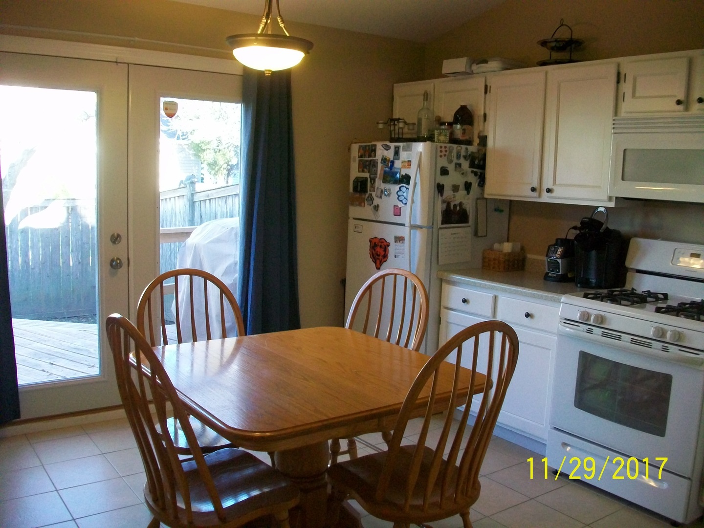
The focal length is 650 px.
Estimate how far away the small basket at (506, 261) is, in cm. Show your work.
Opposite edges: (482, 259), (525, 262)
Real size ~ 27.6 cm
Apparent size = sqrt((525 - 482)**2 + (262 - 259)**2) = 43 px
Distance = focal length * real size / apparent size = 650 * 27.6 / 43 = 417.2 cm
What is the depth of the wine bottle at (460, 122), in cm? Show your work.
Opposite edges: (465, 104), (461, 144)
Real size ~ 23.8 cm
Apparent size = sqrt((465 - 461)**2 + (144 - 104)**2) = 40 px
Distance = focal length * real size / apparent size = 650 * 23.8 / 40 = 386.8 cm
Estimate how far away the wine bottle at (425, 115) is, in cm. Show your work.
Opposite edges: (427, 90), (423, 141)
Real size ~ 31.8 cm
Apparent size = sqrt((427 - 423)**2 + (141 - 90)**2) = 51 px
Distance = focal length * real size / apparent size = 650 * 31.8 / 51 = 405.3 cm
